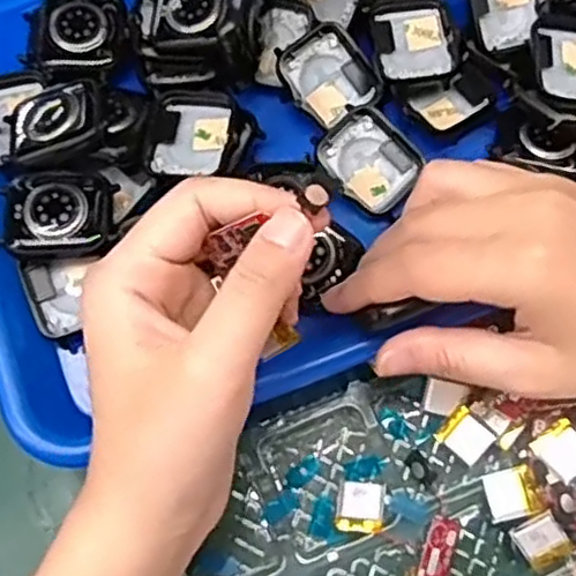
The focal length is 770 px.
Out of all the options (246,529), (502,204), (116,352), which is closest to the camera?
(116,352)

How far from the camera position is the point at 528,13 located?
0.34m

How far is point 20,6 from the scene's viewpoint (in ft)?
1.25

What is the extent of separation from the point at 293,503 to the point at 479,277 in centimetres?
12.6

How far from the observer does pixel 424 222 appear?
27.6 cm

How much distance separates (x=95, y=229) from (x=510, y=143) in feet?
0.58

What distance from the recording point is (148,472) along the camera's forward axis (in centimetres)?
22.5

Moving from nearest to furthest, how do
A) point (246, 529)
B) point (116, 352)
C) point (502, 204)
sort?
point (116, 352)
point (502, 204)
point (246, 529)

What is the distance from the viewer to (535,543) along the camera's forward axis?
11.62 inches

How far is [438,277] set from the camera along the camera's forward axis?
257 mm

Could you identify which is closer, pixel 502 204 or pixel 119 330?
pixel 119 330

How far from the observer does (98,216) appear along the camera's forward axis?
12.48 inches

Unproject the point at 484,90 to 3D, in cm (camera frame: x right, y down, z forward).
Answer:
(8.8, -8.8, 34.0)

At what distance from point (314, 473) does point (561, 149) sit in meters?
0.17

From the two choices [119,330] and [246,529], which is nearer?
[119,330]

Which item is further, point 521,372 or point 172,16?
point 172,16

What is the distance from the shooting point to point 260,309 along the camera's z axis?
220 millimetres

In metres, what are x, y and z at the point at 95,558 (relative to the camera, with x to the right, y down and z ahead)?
(-0.056, 0.079, 0.230)

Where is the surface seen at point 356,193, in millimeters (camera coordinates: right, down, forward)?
(30, -41, 332)

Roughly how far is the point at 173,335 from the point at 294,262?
0.04 metres

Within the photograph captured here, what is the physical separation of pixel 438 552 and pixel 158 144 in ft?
0.66

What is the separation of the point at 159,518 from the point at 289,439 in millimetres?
104

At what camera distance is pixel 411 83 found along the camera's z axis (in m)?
0.33
